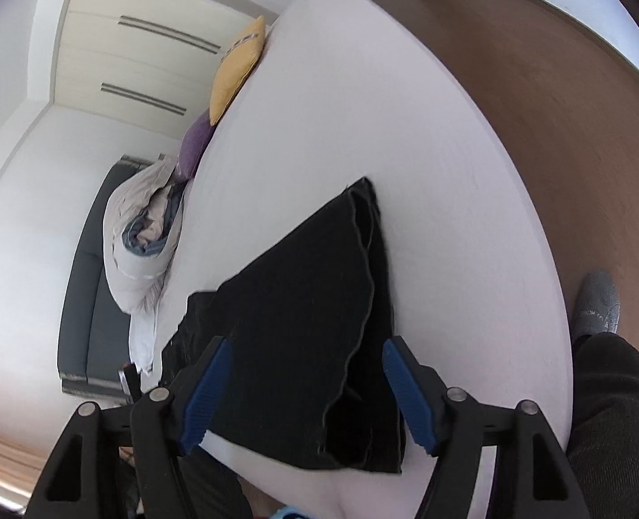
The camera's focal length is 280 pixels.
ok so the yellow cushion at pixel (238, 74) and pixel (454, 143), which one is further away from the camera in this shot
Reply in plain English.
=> The yellow cushion at pixel (238, 74) lies farther out.
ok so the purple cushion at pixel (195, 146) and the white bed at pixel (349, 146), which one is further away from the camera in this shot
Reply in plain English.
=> The purple cushion lies farther out.
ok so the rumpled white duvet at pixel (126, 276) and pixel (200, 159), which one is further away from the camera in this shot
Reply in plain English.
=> Pixel (200, 159) lies farther out.
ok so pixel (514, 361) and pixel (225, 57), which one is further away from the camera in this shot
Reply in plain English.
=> Pixel (225, 57) lies farther out.
